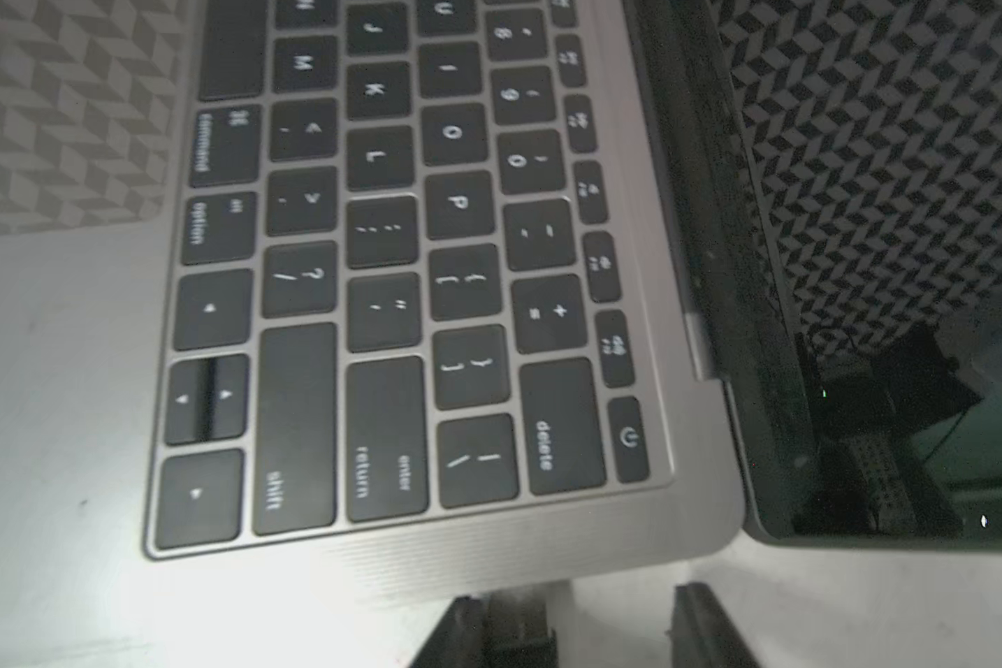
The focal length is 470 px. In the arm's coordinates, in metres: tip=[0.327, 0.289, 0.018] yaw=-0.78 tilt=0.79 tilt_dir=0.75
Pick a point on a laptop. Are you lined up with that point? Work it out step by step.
Laptop: at (21, 335)
Going straight down, the gripper lands at: (531, 596)
Offset right in the image ≈ -0.111 m
Offset up in the image ≈ 0.049 m
Image right, in the arm's axes = (cos(yaw), sin(yaw)) = (cos(-0.78), sin(-0.78)) = (0.711, -0.703)
Image up, in the arm's axes = (-sin(yaw), cos(yaw)) = (0.703, 0.711)
Move = offset right · image right + offset up · image up = -0.111 · (0.711, -0.703) + 0.049 · (0.703, 0.711) = (-0.044, 0.113) m
Target = tip + move = (0.327, 0.289) + (-0.044, 0.113) = (0.283, 0.402) m
Distance to move = √((-0.044)² + 0.113²) = 0.121 m
Lined up (within 0.02 m)? 0.121 ≥ 0.02, so no
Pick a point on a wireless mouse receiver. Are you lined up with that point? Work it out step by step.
Wireless mouse receiver: at (520, 655)
Going straight down, the gripper lands at: (531, 596)
Offset right in the image ≈ -0.002 m
Offset up in the image ≈ -0.009 m
Image right, in the arm's axes = (cos(yaw), sin(yaw)) = (cos(-0.78), sin(-0.78)) = (0.711, -0.703)
Image up, in the arm's axes = (-sin(yaw), cos(yaw)) = (0.703, 0.711)
Move = offset right · image right + offset up · image up = -0.002 · (0.711, -0.703) + (-0.009) · (0.703, 0.711) = (-0.008, -0.005) m
Target = tip + move = (0.327, 0.289) + (-0.008, -0.005) = (0.319, 0.284) m
Distance to move = √((-0.008)² + (-0.005)²) = 0.009 m
Lined up (within 0.02 m)? 0.009 < 0.02, so yes
